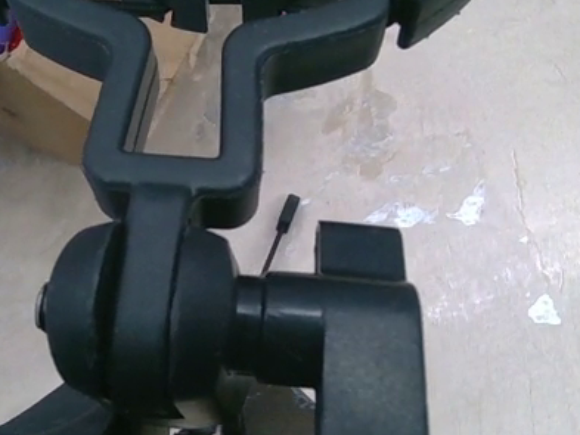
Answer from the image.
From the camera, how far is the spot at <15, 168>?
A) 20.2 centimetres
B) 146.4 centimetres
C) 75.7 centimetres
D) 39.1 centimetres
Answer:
D) 39.1 centimetres
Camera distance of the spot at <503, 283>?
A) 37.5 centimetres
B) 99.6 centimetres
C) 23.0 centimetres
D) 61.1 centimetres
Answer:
A) 37.5 centimetres
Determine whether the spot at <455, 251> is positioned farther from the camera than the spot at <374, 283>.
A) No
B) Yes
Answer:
B) Yes
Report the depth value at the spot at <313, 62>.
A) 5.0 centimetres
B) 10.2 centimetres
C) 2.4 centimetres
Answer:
B) 10.2 centimetres
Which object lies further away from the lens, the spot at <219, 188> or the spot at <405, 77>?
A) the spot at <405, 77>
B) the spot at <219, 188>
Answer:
A) the spot at <405, 77>
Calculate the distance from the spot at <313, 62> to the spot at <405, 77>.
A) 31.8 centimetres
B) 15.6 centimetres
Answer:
A) 31.8 centimetres
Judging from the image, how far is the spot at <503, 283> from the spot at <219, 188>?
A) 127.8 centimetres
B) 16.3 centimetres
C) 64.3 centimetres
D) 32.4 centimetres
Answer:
D) 32.4 centimetres
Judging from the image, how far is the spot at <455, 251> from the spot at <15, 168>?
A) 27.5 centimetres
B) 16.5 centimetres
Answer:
A) 27.5 centimetres
